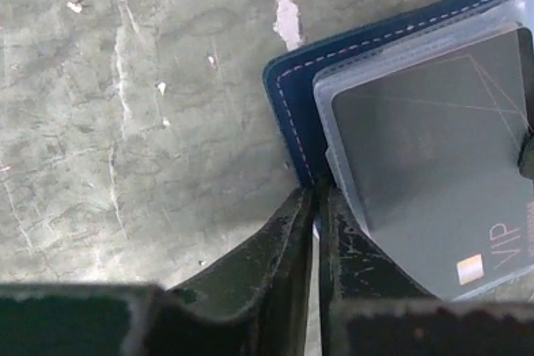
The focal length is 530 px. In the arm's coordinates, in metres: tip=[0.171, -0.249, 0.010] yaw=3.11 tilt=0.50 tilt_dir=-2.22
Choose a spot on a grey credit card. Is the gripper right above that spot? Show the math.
Grey credit card: pixel (431, 131)
Spot straight below the gripper: (337, 192)
Offset right in the picture ≈ 0.022 m
Offset up in the picture ≈ 0.022 m
Picture right, in the arm's axes = (cos(yaw), sin(yaw)) = (cos(3.11), sin(3.11)) = (-1.000, 0.032)
Picture up, in the arm's axes = (-sin(yaw), cos(yaw)) = (-0.032, -1.000)
Move = offset right · picture right + offset up · picture up = 0.022 · (-1.000, 0.032) + 0.022 · (-0.032, -1.000) = (-0.023, -0.021) m
Target = tip + move = (0.171, -0.249) + (-0.023, -0.021) = (0.148, -0.270) m
Length of the move = √((-0.023)² + (-0.021)²) = 0.031 m
Lined up (within 0.02 m)? 0.031 ≥ 0.02, so no
